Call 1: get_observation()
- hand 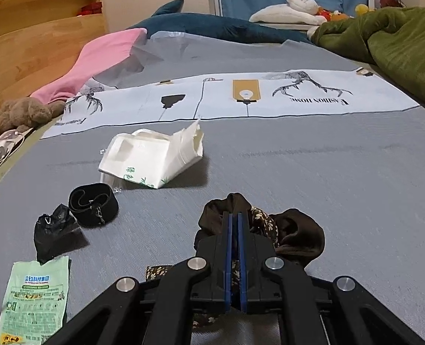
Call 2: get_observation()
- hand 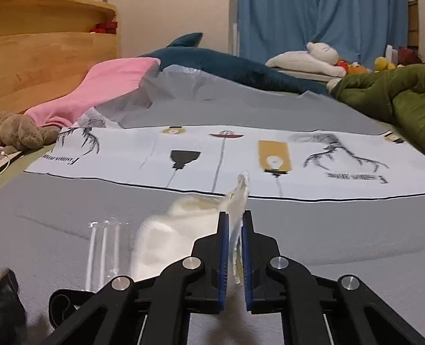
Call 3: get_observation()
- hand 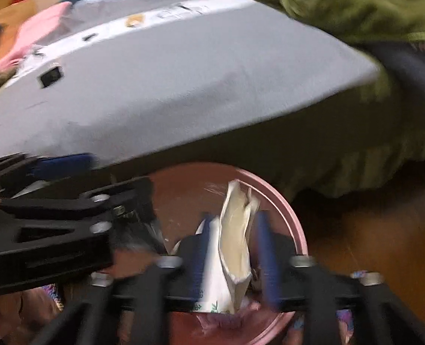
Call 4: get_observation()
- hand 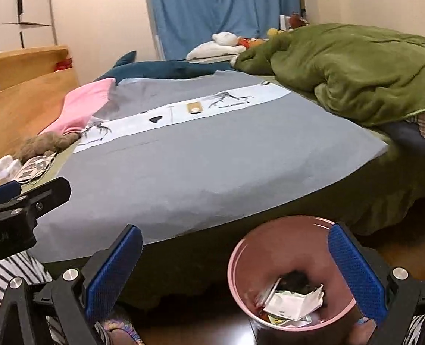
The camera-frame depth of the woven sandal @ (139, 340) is 49 cm.
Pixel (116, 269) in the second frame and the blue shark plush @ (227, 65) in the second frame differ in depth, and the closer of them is pixel (116, 269) in the second frame.
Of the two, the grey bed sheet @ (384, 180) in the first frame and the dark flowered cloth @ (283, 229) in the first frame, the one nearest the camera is the dark flowered cloth.
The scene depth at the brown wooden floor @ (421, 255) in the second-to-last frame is 39 cm.
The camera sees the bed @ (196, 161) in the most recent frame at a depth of 52 cm.
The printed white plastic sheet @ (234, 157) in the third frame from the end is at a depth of 41 cm.
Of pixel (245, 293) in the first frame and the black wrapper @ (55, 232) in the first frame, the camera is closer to pixel (245, 293) in the first frame.
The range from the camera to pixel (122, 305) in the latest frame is 60 cm.
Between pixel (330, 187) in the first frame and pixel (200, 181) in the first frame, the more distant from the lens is pixel (200, 181) in the first frame.
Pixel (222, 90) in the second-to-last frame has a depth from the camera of 25 cm.
